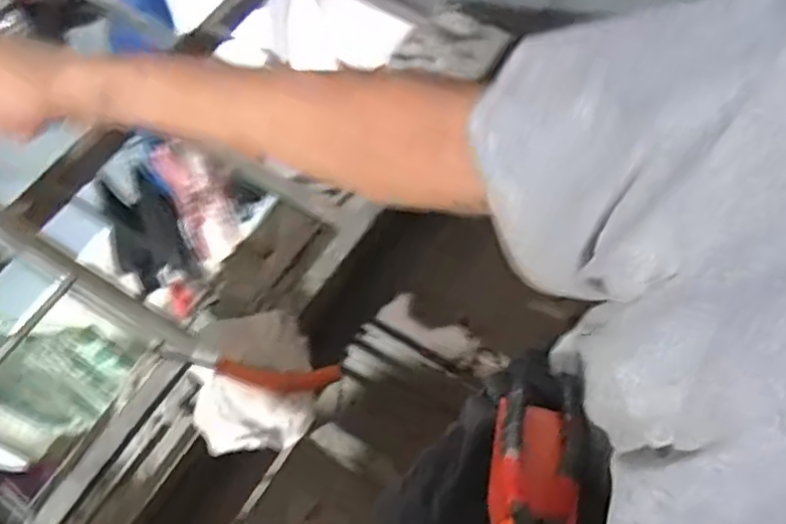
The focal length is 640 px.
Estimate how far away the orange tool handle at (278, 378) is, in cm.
72.3
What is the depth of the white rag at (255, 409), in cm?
73.6
